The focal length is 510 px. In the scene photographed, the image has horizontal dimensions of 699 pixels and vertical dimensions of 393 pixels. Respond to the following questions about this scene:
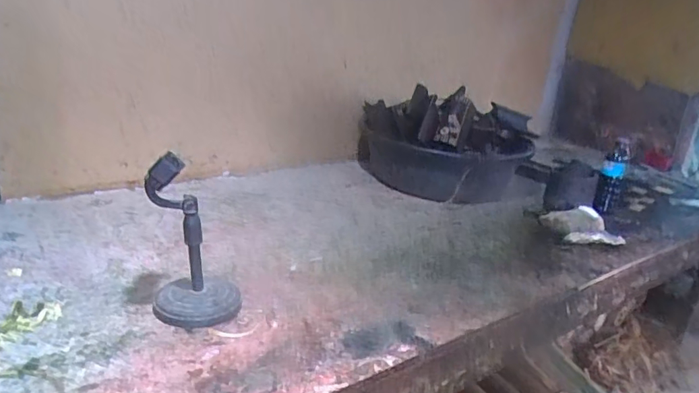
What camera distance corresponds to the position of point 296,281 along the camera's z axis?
76.6 cm

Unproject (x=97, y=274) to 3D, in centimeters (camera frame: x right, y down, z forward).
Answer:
(-35.6, 11.0, 71.7)

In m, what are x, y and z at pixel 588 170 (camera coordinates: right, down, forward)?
(0.598, -0.066, 1.276)

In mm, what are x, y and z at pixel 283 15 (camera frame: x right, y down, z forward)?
(-124, -340, 955)

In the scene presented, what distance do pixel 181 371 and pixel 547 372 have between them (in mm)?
947

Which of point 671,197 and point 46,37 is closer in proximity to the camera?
point 46,37

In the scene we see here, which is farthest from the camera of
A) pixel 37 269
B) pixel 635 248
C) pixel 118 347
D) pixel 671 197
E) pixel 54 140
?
pixel 671 197

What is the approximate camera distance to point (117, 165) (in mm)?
999

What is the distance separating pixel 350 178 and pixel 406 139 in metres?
0.202

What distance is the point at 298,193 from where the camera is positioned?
115.4 centimetres

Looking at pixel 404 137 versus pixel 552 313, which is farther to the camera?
pixel 404 137

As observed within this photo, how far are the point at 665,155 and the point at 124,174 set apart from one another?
187.9 centimetres

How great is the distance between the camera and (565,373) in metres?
1.212

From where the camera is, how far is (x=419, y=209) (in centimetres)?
117.9

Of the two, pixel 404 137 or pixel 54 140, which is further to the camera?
pixel 404 137

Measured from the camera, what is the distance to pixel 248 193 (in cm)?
110.5

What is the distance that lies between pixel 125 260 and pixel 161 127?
0.351 m

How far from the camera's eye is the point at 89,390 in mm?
505

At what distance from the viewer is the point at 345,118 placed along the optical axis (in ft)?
4.345

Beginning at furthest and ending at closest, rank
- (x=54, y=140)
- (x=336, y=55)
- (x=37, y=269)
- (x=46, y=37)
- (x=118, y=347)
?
(x=336, y=55) → (x=54, y=140) → (x=46, y=37) → (x=37, y=269) → (x=118, y=347)

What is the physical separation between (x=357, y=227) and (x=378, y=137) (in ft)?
0.980

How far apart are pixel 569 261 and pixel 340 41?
0.713m

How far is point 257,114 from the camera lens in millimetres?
1162
